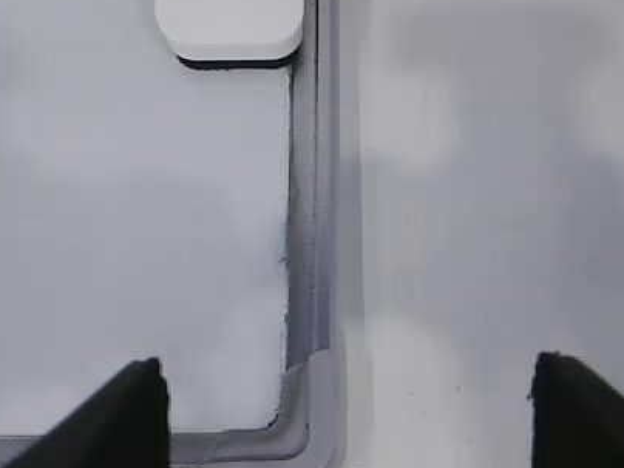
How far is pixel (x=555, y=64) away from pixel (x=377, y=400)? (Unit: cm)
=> 17.9 cm or so.
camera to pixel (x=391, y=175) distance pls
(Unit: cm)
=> The camera is 32.9 cm from pixel (x=391, y=175).
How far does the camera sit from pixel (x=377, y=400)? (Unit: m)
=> Somewhere near 0.289 m.
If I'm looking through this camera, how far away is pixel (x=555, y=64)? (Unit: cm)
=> 35.0 cm, roughly.
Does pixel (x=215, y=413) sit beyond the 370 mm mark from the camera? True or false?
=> false
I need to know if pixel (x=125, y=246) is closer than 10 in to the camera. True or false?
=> false
